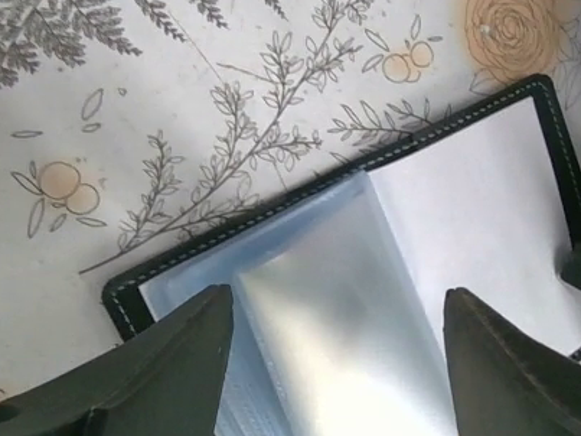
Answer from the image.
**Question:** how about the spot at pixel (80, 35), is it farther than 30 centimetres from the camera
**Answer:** no

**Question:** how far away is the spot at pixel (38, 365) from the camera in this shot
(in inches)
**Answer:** about 6.7 inches

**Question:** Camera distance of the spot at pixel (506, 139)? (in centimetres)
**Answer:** about 20.8 centimetres

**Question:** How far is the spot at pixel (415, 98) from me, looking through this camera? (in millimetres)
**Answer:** about 198 millimetres

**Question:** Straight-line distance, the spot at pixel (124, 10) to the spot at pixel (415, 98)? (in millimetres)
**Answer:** about 91 millimetres

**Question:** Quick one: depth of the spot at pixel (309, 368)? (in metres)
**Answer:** about 0.181 metres

